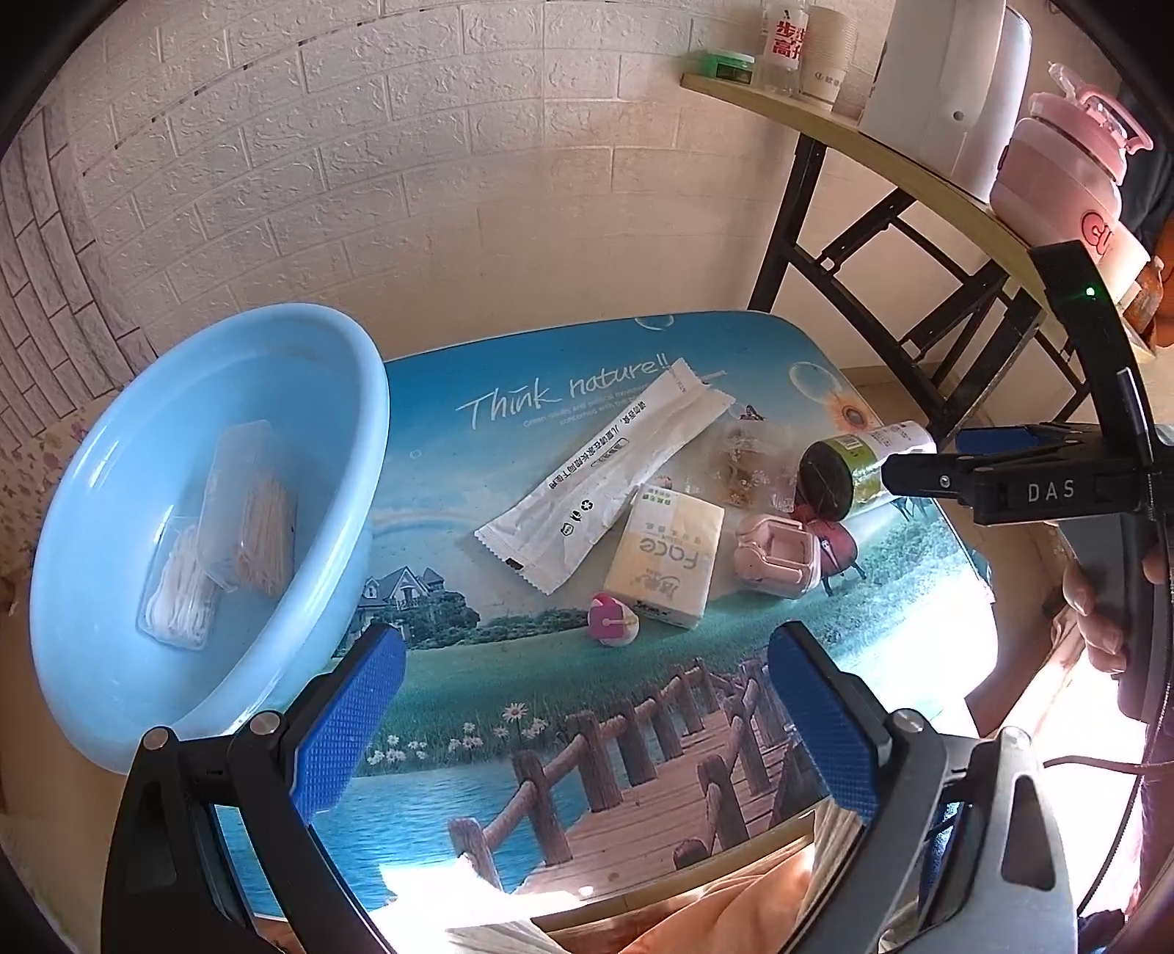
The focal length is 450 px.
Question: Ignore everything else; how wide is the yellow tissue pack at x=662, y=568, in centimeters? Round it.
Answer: 5 cm.

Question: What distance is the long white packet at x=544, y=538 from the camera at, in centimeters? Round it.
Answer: 22 cm.

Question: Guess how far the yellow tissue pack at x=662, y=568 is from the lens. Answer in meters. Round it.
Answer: 0.20 m.

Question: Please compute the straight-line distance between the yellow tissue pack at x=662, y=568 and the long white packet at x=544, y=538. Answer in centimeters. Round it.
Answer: 6 cm.

